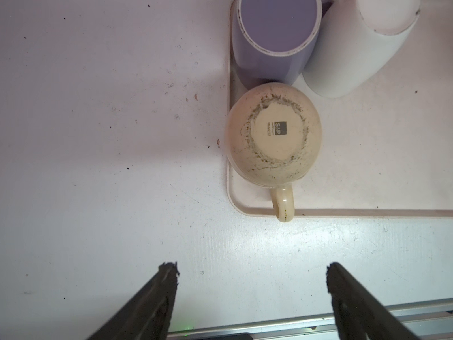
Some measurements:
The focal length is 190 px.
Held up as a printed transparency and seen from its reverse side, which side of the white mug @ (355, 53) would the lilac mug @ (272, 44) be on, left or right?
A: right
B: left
A

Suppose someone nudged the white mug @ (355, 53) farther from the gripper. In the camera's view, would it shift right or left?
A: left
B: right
B

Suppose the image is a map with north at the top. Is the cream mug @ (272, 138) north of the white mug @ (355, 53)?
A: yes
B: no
B

